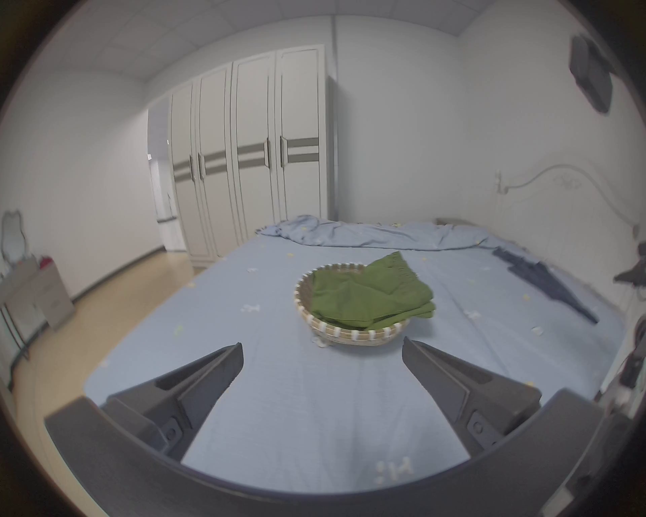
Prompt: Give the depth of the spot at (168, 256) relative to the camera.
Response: about 2.30 m

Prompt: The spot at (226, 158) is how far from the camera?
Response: about 1.25 m

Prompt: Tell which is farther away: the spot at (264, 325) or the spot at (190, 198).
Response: the spot at (190, 198)

